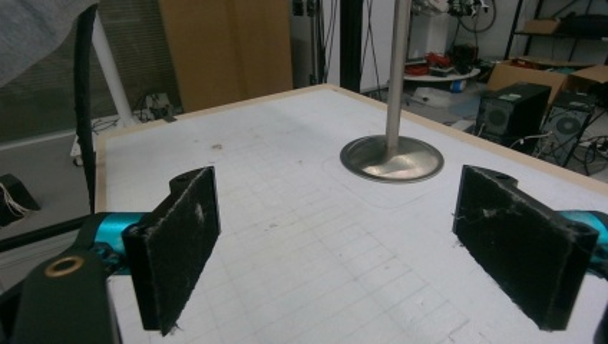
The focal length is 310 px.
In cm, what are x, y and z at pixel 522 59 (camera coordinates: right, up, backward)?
(169.0, 87.2, -237.4)

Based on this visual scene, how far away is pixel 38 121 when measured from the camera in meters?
1.806

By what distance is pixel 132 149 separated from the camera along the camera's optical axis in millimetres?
536

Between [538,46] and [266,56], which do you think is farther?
[538,46]

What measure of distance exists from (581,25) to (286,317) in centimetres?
332.9

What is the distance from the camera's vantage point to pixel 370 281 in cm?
26.9

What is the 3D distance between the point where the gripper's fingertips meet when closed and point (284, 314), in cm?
17.2

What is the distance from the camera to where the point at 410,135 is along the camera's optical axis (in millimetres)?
524

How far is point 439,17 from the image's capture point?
9.179 ft

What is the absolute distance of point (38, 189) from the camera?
1612mm

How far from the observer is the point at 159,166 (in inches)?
18.80

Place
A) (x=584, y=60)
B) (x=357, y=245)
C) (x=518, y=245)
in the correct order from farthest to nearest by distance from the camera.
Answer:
(x=584, y=60), (x=357, y=245), (x=518, y=245)

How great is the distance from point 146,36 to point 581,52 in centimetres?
323.1

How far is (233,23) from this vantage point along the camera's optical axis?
5.059 ft

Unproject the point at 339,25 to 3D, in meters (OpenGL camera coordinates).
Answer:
(0.162, 0.663, -1.391)

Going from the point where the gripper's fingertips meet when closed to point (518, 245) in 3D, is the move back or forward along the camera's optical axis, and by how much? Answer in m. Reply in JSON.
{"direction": "back", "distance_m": 0.040}

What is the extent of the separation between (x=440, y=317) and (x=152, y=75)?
2015mm

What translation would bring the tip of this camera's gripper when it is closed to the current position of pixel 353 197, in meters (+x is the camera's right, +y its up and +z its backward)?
(0.052, -0.021, -0.266)

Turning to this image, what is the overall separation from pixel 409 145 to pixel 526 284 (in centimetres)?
41.0

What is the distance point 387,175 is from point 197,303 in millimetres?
269

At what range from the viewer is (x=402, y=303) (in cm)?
24.9

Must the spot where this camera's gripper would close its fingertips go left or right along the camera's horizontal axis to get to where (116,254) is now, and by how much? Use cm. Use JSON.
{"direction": "left", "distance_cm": 5.0}

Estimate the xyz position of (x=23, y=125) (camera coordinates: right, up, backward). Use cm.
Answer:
(-161.5, 27.4, -178.6)

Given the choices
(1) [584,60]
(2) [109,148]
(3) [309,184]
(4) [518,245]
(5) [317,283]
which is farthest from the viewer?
(1) [584,60]

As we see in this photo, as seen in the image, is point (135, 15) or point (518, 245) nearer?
point (518, 245)

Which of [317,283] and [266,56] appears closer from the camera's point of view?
[317,283]

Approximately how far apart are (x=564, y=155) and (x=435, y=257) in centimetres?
154.6
